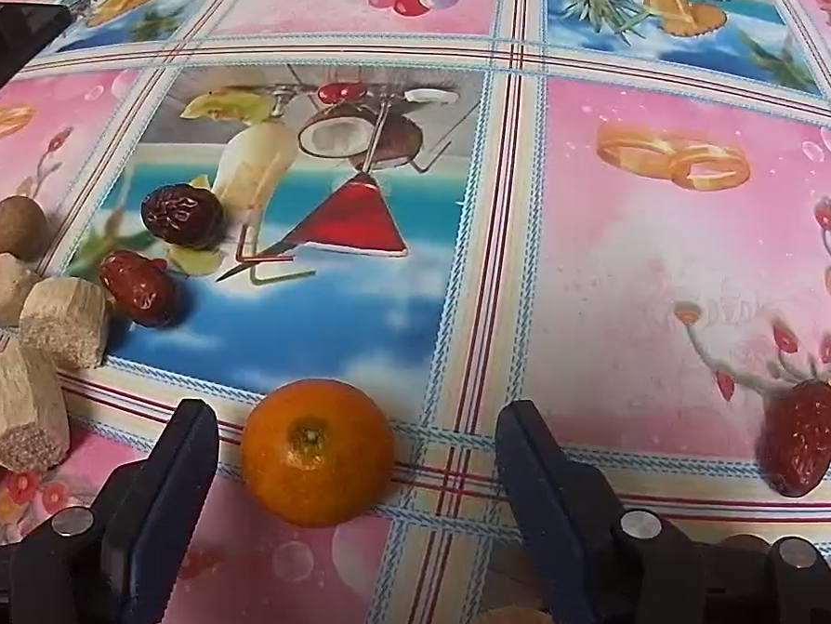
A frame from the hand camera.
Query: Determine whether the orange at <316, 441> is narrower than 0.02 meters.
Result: no
